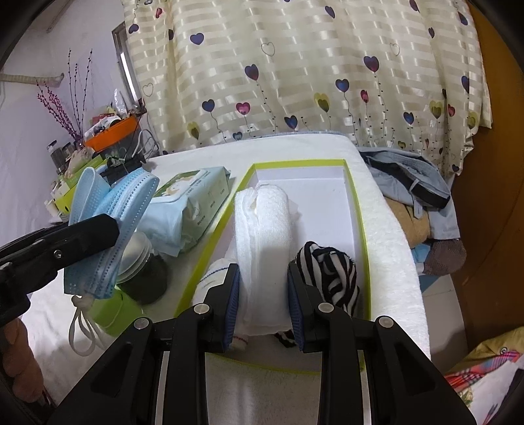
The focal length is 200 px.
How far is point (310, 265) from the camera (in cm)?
13.9
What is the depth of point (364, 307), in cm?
12.6
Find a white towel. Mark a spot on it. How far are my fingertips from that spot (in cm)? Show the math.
Where the fingertips would meet: pixel (262, 274), depth ≈ 12.9 cm
White towel: pixel (262, 222), depth ≈ 12.7 cm
Forward = object depth - fingertip depth = 12.7 - 12.9 = -0.2 cm
Right of the fingertips ≈ 0.0 cm
Down from the fingertips ≈ -3.5 cm
Distance = √(forward² + right² + down²) = √((-0.2)² + 0.0² + (-3.5)²) = 3.5 cm
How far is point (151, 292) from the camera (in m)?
0.191
